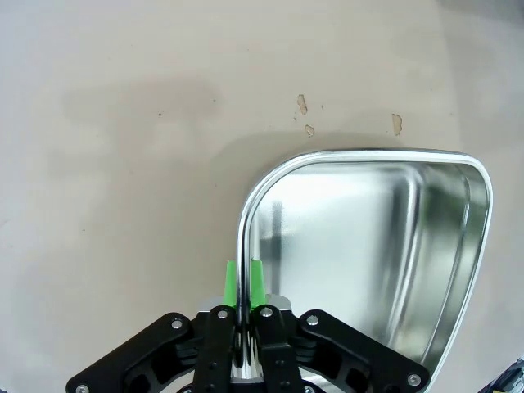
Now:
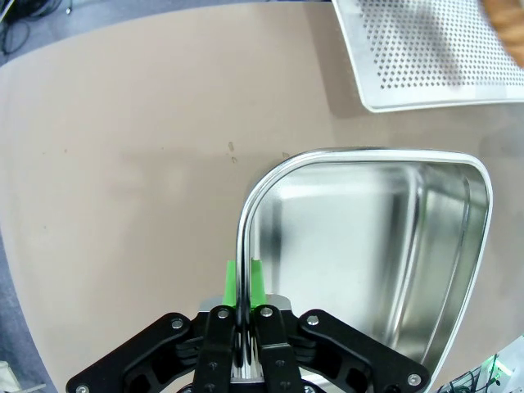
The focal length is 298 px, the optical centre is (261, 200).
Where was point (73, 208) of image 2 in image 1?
[13, 247]
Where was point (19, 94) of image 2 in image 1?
out of view
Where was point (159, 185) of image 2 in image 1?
[160, 192]
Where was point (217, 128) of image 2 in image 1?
[272, 68]
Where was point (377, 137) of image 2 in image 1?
[499, 94]
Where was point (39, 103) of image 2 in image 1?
out of view
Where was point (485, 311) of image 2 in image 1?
out of view
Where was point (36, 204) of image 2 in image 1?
out of view
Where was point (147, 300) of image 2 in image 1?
hidden
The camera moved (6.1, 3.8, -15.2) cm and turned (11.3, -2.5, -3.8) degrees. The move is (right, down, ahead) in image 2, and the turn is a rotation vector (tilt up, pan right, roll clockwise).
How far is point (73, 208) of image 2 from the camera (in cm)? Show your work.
Match in image 1: (13, 247)
Lens distortion: too large to triangulate
Depth by eye: about 28.9 cm
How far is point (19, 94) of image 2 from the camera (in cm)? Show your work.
Match in image 1: out of view, so can't triangulate
Depth by eye: about 26.7 cm
